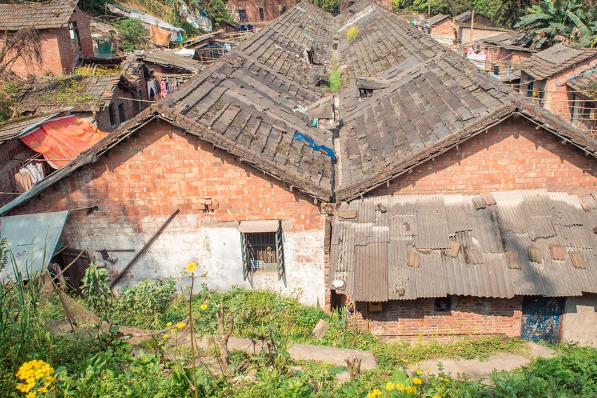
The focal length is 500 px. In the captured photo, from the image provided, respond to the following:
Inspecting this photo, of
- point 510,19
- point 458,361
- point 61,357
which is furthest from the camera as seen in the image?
point 510,19

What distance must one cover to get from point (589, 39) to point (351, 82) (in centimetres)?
1554

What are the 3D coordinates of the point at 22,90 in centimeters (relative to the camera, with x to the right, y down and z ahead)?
(-1096, -434, 2029)

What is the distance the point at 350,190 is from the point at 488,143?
3.12 metres

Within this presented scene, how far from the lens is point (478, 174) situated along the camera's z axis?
1052 cm

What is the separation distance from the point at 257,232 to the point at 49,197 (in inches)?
180

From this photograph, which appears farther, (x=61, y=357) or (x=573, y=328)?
(x=573, y=328)

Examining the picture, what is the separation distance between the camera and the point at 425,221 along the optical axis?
33.7ft

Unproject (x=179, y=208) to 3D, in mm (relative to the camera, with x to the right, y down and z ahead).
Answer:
(-2581, 194, 11090)

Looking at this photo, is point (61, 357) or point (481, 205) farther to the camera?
point (481, 205)

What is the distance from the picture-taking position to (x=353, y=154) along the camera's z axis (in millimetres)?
12729

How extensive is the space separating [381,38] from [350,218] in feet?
53.4

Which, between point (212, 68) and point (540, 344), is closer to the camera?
point (540, 344)

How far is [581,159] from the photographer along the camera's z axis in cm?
1015

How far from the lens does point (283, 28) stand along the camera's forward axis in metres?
27.2

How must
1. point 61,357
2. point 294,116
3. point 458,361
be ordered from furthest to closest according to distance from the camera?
point 294,116
point 458,361
point 61,357

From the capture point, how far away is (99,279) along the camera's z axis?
421 inches

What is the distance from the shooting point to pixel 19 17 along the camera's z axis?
23463 millimetres

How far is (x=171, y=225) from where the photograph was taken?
1122 centimetres

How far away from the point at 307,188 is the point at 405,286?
283 cm

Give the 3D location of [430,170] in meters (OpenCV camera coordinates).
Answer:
(2.88, -0.62, 10.59)

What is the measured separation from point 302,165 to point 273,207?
4.18ft

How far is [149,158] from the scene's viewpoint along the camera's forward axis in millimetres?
10772
